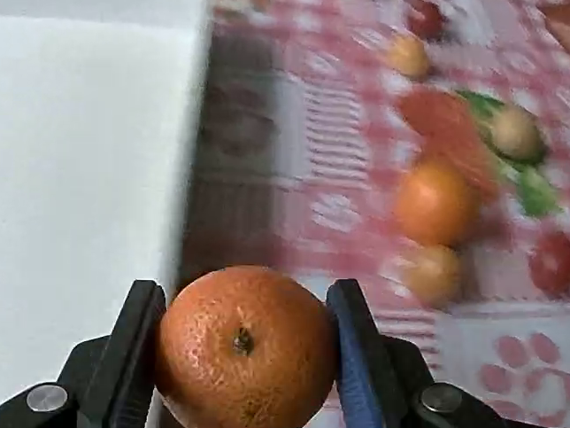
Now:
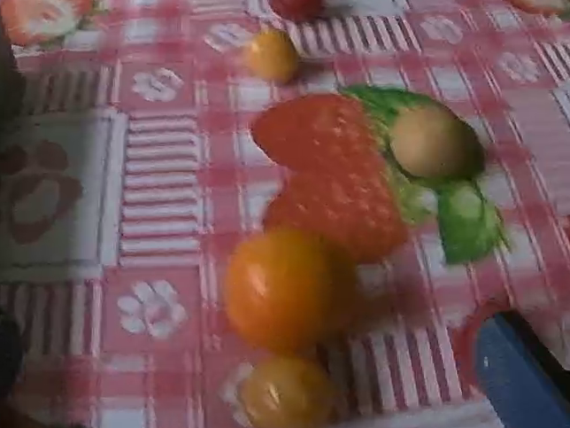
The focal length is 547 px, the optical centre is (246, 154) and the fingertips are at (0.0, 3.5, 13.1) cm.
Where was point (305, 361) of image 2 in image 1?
[452, 256]
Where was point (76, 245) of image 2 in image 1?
[276, 163]
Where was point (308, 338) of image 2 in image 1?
[452, 242]
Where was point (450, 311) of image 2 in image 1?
[525, 244]
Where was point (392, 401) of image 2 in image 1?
[489, 294]
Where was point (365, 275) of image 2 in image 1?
[482, 209]
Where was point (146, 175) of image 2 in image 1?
[323, 123]
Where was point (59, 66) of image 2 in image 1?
[241, 34]
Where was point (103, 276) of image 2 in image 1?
[299, 186]
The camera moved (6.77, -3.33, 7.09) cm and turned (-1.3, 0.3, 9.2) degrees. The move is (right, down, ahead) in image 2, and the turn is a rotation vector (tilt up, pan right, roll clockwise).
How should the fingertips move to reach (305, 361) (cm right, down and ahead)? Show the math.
Match in image 1: (452, 256)
Lens distortion: noticeable, but triangulation still works here
With the camera's turn undone = (452, 256) rotated by (1.3, -0.3, -9.2) degrees = (461, 209)
Shift in x = 461 - 305 = 156 px
Pixels from centre = 461 - 246 = 215 px
Depth = (focal length * move right - pixels from centre * move ahead) / shift = (547 * 6.77 - 215 * 7.09) / 156 = (3703.19 - 1524.35) / 156 = 2178.84 / 156 = 14.0 cm
Right of the camera: about 1.6 cm
Down from the camera: about 5.6 cm
From the fingertips = (right, down, depth) - fingertips = (1.6, 5.6, 14.0) - (0.0, 3.5, 13.1) = (1.6, 2.1, 0.9) cm
Would the fingertips close on that exact spot? no
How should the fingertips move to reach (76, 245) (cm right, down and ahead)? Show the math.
Match in image 1: (276, 163)
Lens distortion: small
With the camera's turn undone = (276, 163) rotated by (1.3, -0.3, -9.2) degrees = (273, 146)
Shift in x = 273 - 76 = 197 px
Pixels from centre = 273 - 246 = 27 px
Depth = (focal length * move right - pixels from centre * move ahead) / shift = (547 * 6.77 - 27 * 7.09) / 197 = (3703.19 - 191.43) / 197 = 3511.76 / 197 = 17.8 cm
Right of the camera: about -5.8 cm
Down from the camera: about 3.1 cm
From the fingertips = (right, down, depth) - fingertips = (-5.8, 3.1, 17.8) - (0.0, 3.5, 13.1) = (-5.8, -0.4, 4.7) cm
Would the fingertips close on that exact spot? no
